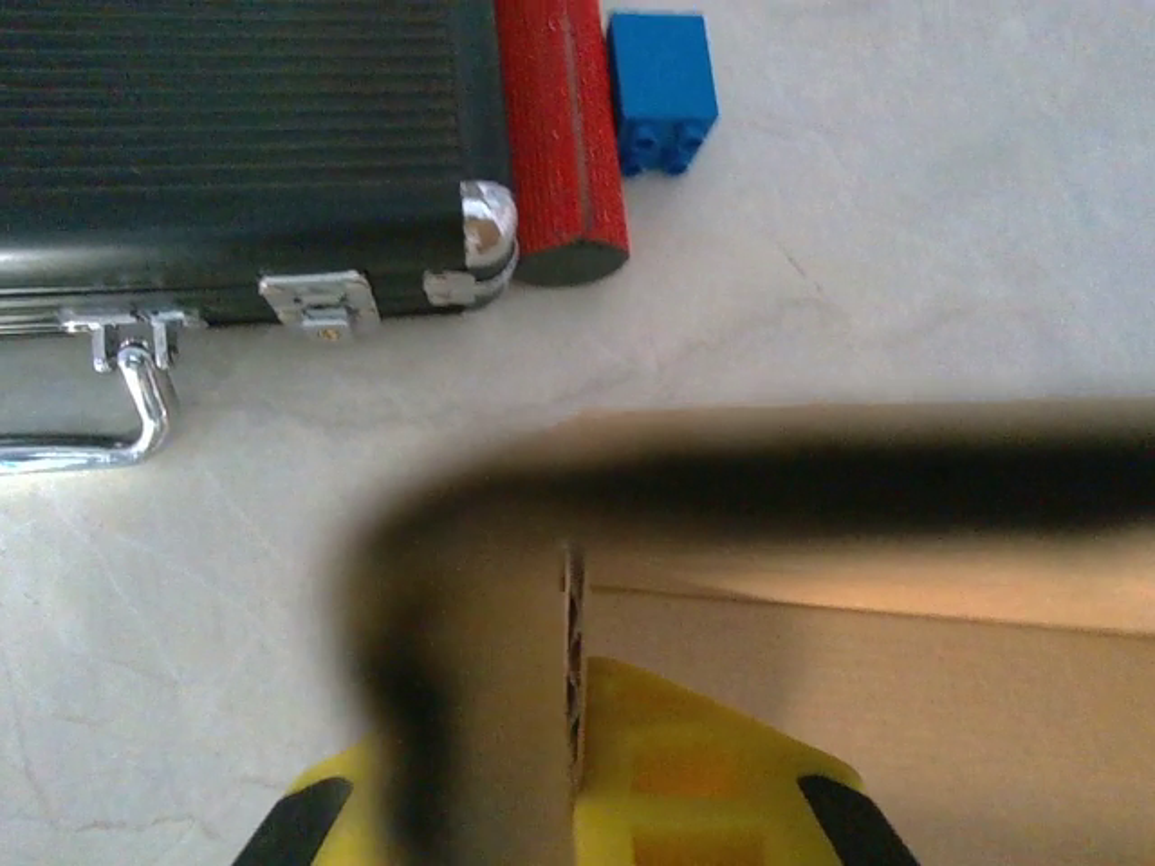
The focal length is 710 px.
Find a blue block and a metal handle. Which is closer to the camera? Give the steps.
Blue block: pixel (659, 53), depth ≈ 22.6 cm
Metal handle: pixel (141, 356), depth ≈ 18.8 cm
Comparison: 18.8 < 22.6
Answer: metal handle
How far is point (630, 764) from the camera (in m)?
0.070
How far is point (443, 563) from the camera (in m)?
0.218
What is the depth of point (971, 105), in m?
0.281
